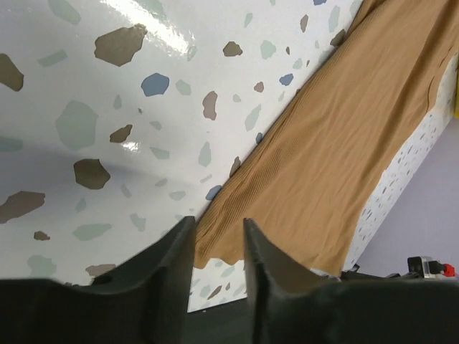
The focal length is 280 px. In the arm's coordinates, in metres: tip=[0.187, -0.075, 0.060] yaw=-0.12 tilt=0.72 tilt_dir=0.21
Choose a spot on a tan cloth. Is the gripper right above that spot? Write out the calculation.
Tan cloth: at (306, 182)
Spot straight below the gripper: (168, 174)
Gap right in the picture ≈ 0.162 m
Gap up in the picture ≈ -0.083 m
Picture right, in the arm's axes = (cos(yaw), sin(yaw)) = (cos(-0.12), sin(-0.12)) = (0.993, -0.120)
Picture up, in the arm's axes = (-sin(yaw), cos(yaw)) = (0.120, 0.993)
Move = gap right · picture right + gap up · picture up = 0.162 · (0.993, -0.120) + (-0.083) · (0.120, 0.993) = (0.151, -0.102) m
Goal = tip + move = (0.187, -0.075) + (0.151, -0.102) = (0.338, -0.177) m
Length of the move = √(0.151² + (-0.102)²) = 0.182 m
Lined up (within 0.02 m)? 0.182 ≥ 0.02, so no
